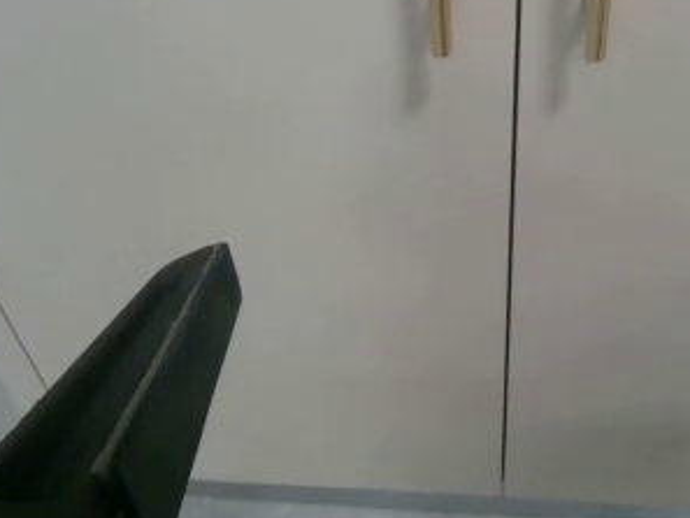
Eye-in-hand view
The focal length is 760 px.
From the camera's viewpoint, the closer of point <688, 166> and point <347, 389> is point <688, 166>.
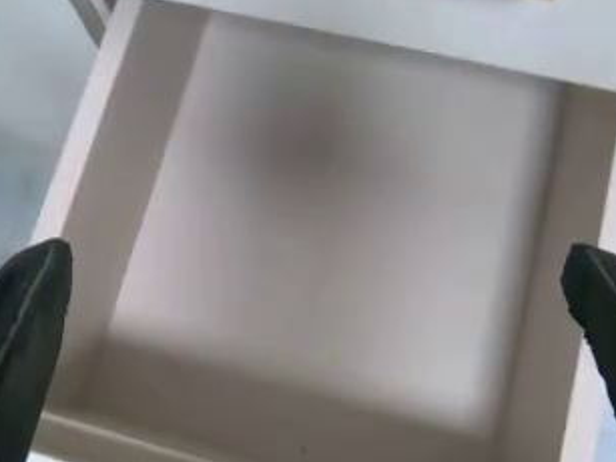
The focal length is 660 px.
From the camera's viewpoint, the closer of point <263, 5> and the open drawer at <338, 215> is point <263, 5>.
